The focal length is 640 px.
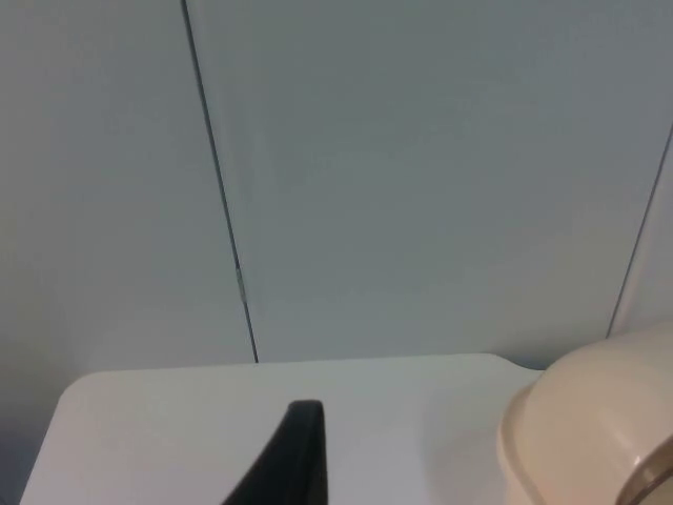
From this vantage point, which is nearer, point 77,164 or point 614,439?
point 614,439

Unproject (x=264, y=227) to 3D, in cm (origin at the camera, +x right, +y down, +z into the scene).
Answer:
(-7.3, -3.5, 61.4)

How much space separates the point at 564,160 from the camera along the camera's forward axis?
576 millimetres

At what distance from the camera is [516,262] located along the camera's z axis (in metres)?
0.65

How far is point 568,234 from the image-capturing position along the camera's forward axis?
63.0 cm

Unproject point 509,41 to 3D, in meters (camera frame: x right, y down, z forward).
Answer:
(0.131, -0.173, 0.504)

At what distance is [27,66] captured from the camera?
1.656ft

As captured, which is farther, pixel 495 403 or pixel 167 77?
pixel 495 403

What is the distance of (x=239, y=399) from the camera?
704 mm

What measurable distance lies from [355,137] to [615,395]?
0.29 metres

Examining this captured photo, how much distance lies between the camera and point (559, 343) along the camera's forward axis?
732 millimetres

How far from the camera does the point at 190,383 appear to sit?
72.4 centimetres

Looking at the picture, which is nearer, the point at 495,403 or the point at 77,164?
the point at 77,164

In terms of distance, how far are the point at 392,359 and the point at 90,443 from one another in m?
0.33

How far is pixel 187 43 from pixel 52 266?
277mm

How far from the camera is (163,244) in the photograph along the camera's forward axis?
24.51 inches

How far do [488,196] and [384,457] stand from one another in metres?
0.27

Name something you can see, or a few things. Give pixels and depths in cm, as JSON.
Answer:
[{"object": "cream ribbed plastic box", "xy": [589, 431], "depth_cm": 41.7}, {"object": "grey partition wall", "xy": [421, 158], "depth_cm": 57.0}]
